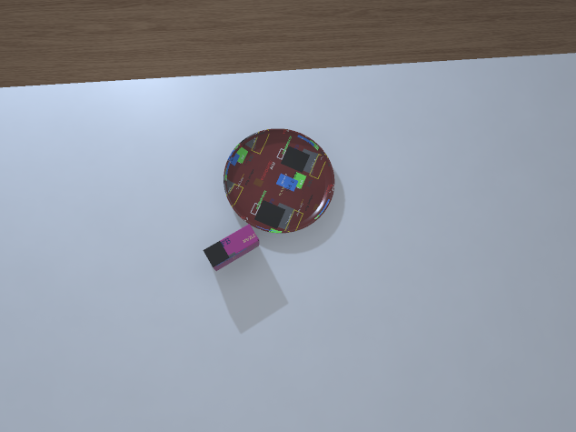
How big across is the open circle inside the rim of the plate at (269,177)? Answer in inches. 5.4
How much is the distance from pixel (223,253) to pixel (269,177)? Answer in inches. 4.7
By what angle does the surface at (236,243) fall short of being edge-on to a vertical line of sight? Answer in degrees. 90
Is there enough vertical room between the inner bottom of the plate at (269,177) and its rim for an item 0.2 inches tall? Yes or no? yes
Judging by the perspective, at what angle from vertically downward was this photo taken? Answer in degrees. 16
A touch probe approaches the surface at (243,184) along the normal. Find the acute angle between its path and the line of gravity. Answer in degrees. 0
